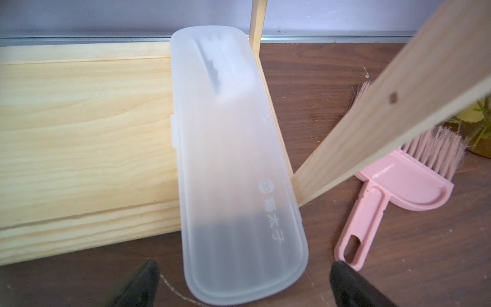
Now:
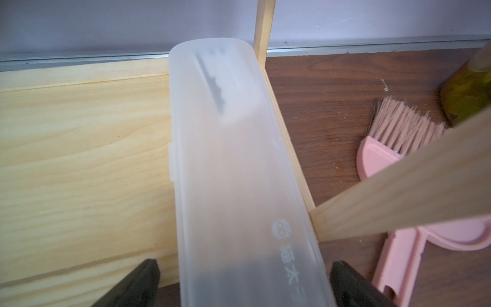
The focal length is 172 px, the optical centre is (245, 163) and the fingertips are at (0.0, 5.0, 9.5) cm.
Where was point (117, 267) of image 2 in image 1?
[120, 215]
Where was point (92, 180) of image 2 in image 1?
[100, 144]
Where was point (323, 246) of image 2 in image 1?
[302, 204]
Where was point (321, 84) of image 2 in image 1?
[309, 69]
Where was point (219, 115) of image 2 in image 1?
[215, 94]
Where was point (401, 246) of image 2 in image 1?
[367, 205]
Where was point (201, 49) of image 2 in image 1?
[200, 35]
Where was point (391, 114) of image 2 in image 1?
[368, 96]
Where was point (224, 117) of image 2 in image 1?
[220, 96]
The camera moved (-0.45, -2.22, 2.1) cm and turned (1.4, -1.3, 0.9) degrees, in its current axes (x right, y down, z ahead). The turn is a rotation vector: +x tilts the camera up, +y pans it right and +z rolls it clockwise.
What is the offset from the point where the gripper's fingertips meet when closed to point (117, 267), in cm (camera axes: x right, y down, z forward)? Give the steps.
Match in image 1: (120, 215)
Lens distortion: small
Corrected for the turn = (120, 215) rotated by (-1.4, 1.3, -0.9) degrees = (126, 221)
Disparity in y = 221 − 267 = -46 px
Pixels from centre = 221 − 163 = 58 px
Depth = (focal length × move down − pixels from centre × move ahead) ÷ disparity = (172 × (-2.22) − 58 × 2.1) ÷ (-46) = (-381.84 − 121.8) ÷ (-46) = -503.64 ÷ (-46) = 10.9 cm
Right of the camera ≈ -8.1 cm
Down from the camera ≈ 6.1 cm
From the fingertips = (right, down, depth) − fingertips = (-8.1, 6.1, 10.9) − (0.0, 5.0, 9.5) = (-8.1, 1.1, 1.4) cm
Between the fingers? no
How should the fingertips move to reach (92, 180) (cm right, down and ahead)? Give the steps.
Match in image 1: (100, 144)
Lens distortion: small, but non-square pixels can throw off triangulation
Estimated depth ≈ 12.5 cm
Right of the camera = (x − centre x) × depth ÷ focal length = (92 − 245) × 12.5 ÷ 172 = -11.1 cm
Down from the camera = (y − centre y) × depth ÷ focal length = (180 − 163) × 12.5 ÷ 172 = 1.2 cm
From the fingertips = (right, down, depth) − fingertips = (-11.1, 1.2, 12.5) − (0.0, 5.0, 9.5) = (-11.1, -3.8, 3.0) cm
Between the fingers? no
